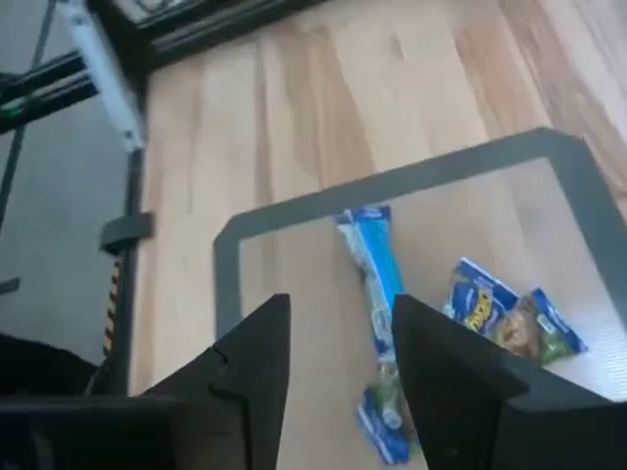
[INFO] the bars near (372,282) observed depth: 11.3 inches
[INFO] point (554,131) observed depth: 12.3 inches
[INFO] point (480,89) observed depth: 13.6 inches
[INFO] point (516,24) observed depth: 14.1 inches
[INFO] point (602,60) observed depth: 12.6 inches
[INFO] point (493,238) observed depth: 11.7 inches
